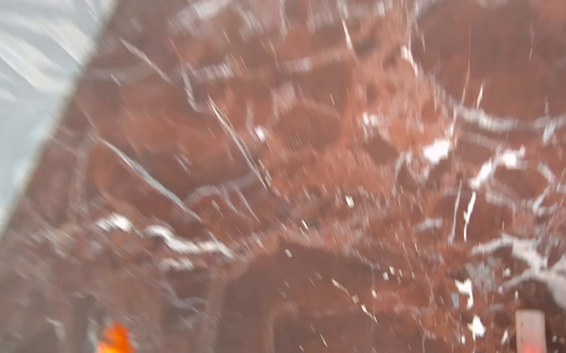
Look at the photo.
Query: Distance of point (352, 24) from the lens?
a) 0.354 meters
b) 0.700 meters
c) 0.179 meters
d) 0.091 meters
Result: a) 0.354 meters
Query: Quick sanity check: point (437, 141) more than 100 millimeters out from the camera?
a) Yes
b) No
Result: a) Yes
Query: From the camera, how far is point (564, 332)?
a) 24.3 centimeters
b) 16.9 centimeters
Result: b) 16.9 centimeters
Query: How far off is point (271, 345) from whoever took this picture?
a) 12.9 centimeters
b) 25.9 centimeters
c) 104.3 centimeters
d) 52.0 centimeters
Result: b) 25.9 centimeters
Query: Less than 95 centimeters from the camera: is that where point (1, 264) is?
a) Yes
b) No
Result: a) Yes
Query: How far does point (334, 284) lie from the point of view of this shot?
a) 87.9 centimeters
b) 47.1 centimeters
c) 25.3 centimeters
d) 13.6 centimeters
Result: c) 25.3 centimeters
